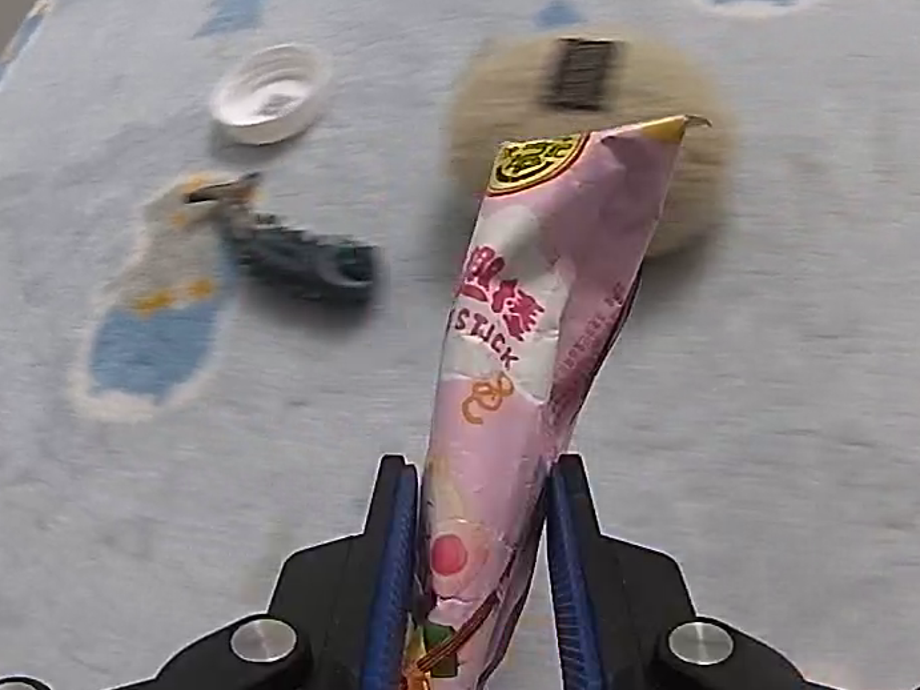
I'm about to grab the white cap at (269, 96). How wide is it? Roughly is fine. Spell it out.
Answer: Forty-two millimetres.
Depth reading at the pink snack wrapper at (573, 211)? Roughly is fine. Spell it out.
Answer: One hundred twenty-one millimetres.
what is distance of the beige fluffy ball at (498, 101) to the camera
Roughly is fine. Spell it out.
Answer: Two hundred one millimetres.
The beige fluffy ball at (498, 101) to the pink snack wrapper at (573, 211), how far? Roughly is fine. Spell it out.
Answer: Eighty-nine millimetres.
